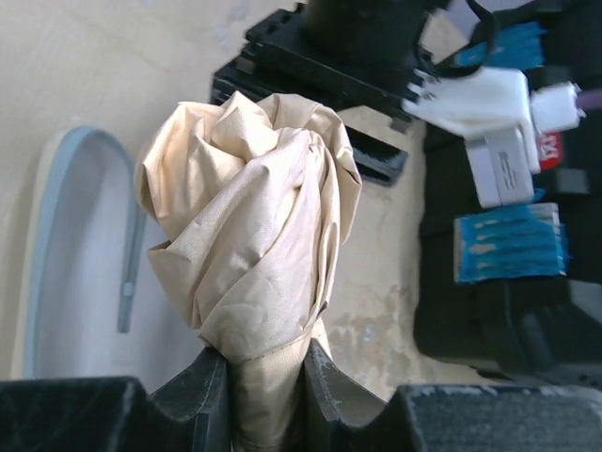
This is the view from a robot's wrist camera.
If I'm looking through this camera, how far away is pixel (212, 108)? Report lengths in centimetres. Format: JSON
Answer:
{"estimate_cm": 12.0}
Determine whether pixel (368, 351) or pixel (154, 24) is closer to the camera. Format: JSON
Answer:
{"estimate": "pixel (154, 24)"}
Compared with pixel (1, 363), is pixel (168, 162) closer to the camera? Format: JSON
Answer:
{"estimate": true}
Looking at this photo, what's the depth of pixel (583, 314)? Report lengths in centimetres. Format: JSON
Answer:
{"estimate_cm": 30.6}
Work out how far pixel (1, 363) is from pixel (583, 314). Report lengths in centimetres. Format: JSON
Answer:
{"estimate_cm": 37.5}
